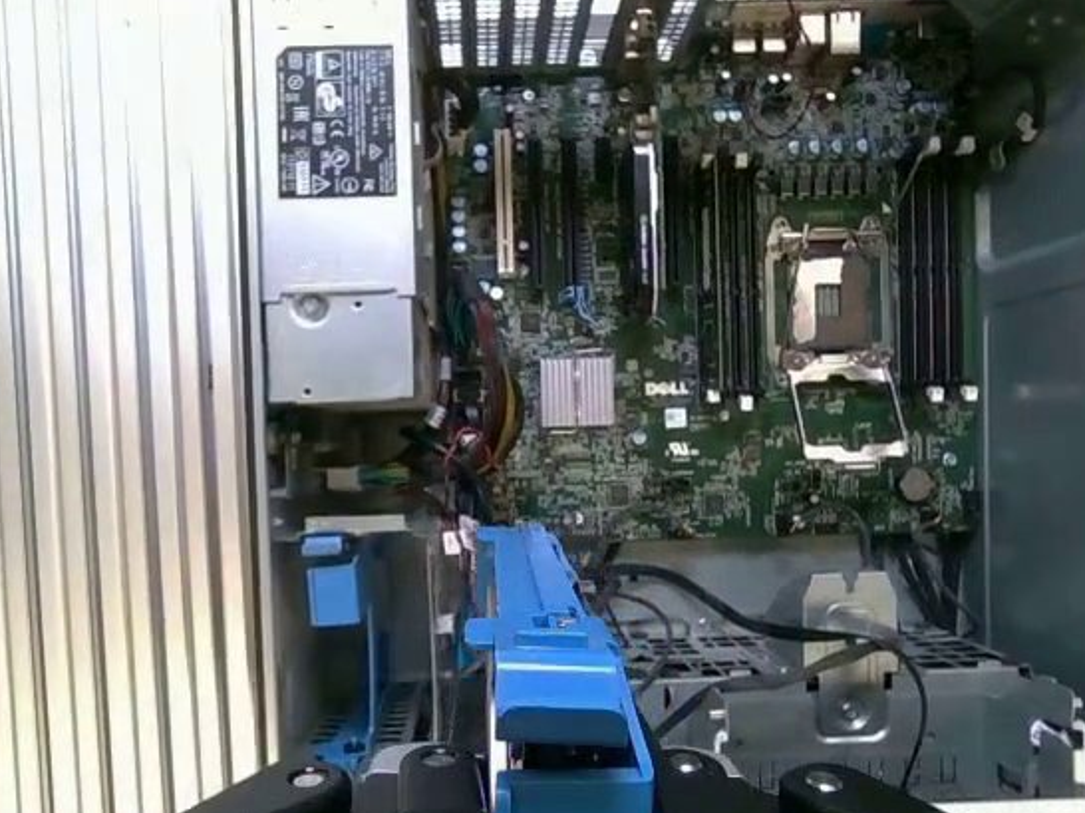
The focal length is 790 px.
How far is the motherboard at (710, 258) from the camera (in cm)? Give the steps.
True size ≈ 29.7 cm
Edge pixels: (702, 64), (723, 535)
Size in the image = √((723 − 702)² + (535 − 64)²) = 471 px
Distance = focal length × true size / size in the image = 790 × 29.7 / 471 = 49.8 cm
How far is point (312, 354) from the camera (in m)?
0.348
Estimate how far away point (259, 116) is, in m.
0.345
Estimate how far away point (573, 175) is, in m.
0.491
